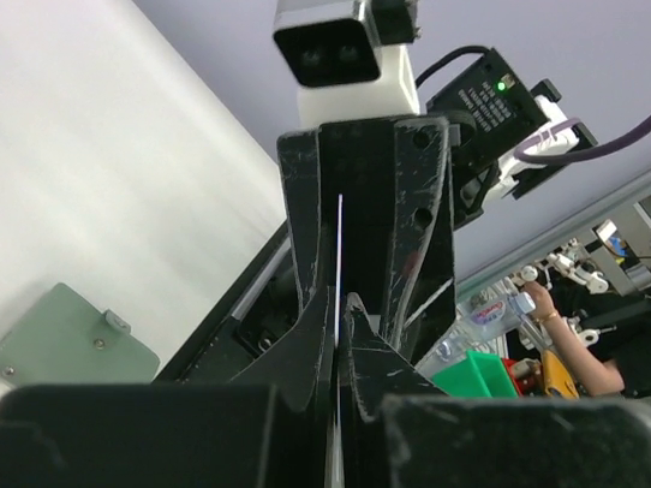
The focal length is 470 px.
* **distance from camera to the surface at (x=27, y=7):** 0.536 m
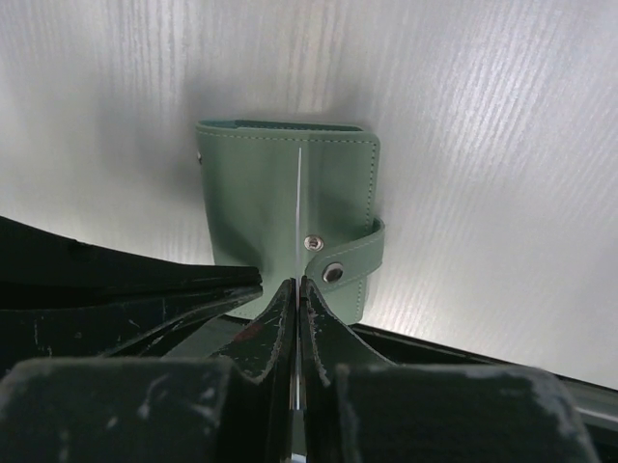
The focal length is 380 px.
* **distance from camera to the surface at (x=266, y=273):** 0.185 m
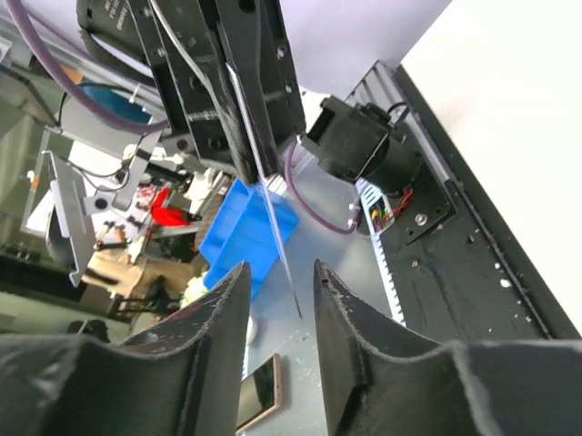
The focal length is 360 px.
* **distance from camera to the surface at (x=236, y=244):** 0.652 m
